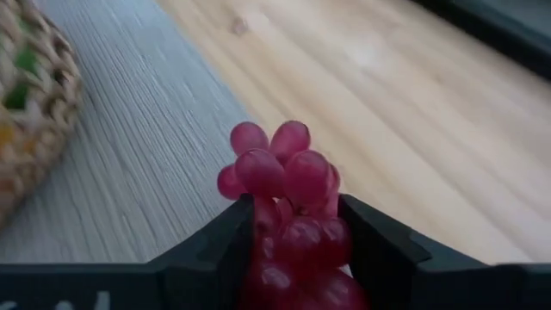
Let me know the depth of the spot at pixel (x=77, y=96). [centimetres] 18.0 cm
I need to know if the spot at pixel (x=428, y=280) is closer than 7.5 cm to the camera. Yes
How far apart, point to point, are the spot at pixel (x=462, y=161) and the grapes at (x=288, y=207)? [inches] 5.4 in
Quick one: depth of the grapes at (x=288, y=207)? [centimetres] 10.7 cm
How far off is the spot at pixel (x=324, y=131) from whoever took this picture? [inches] 7.6 in
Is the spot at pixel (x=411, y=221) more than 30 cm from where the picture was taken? No
